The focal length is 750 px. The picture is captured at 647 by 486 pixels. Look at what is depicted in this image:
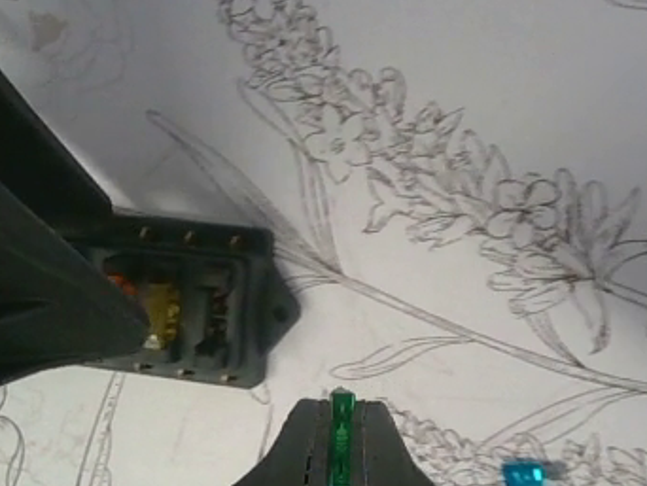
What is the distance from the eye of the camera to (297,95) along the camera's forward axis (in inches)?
9.54

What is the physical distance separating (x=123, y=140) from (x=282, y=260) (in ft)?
0.220

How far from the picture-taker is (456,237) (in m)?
0.234

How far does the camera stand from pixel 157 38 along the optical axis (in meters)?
0.252

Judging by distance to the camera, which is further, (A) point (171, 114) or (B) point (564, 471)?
(A) point (171, 114)

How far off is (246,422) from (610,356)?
0.398 ft

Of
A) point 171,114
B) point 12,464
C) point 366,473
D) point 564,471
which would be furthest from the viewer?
point 12,464

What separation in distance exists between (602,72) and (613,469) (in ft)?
0.400

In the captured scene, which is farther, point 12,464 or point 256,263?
point 12,464

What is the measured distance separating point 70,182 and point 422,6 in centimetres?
11.7

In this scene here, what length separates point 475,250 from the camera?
0.763 feet

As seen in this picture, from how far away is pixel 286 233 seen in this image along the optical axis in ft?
0.804

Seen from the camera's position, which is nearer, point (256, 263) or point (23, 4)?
point (256, 263)

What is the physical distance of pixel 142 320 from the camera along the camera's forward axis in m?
0.201

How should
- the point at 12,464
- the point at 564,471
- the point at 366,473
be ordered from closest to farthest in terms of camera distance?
the point at 366,473, the point at 564,471, the point at 12,464

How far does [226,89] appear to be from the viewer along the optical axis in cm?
24.7

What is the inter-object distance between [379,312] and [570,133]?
8.0 centimetres

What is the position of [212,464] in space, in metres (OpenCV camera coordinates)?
(-0.039, 0.077, 0.255)

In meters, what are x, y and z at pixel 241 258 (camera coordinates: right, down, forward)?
(-0.025, 0.005, 0.227)

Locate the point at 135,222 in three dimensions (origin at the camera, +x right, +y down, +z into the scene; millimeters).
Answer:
(-61, -6, 245)

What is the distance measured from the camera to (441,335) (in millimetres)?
236

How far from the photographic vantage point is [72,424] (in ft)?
0.872

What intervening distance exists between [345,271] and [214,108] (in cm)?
6.8
